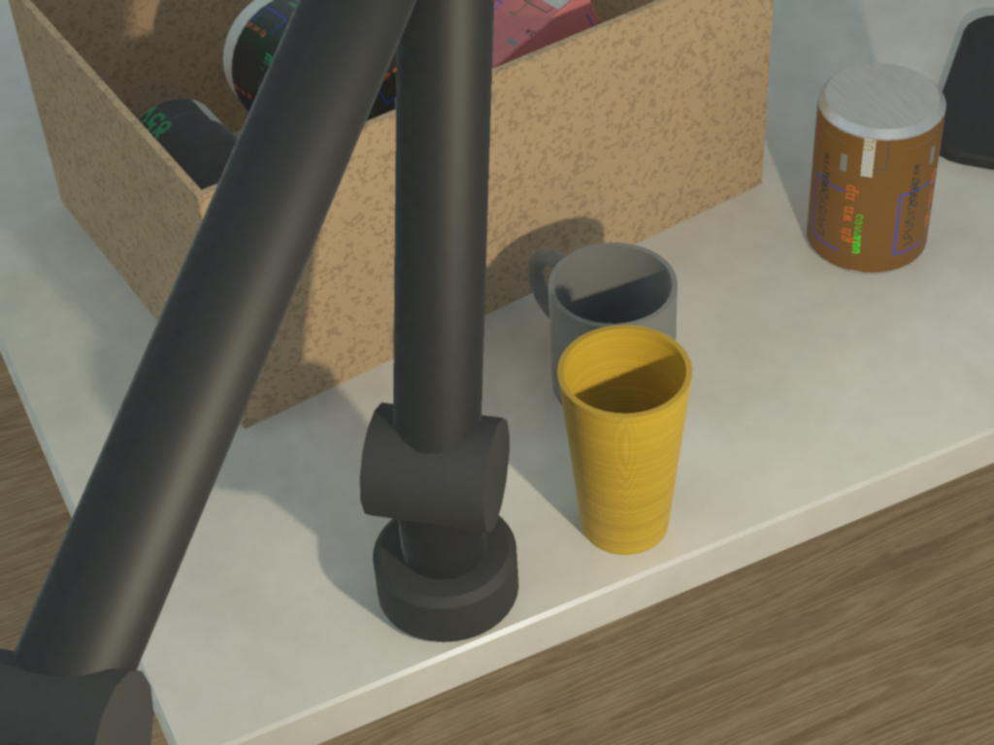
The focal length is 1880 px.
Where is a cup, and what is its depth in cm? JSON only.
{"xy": [624, 444], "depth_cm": 93.0}
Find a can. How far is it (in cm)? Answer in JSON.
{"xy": [874, 167], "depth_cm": 109.2}
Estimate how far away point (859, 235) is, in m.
1.129
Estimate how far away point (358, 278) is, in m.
1.064
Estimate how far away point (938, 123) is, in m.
1.087
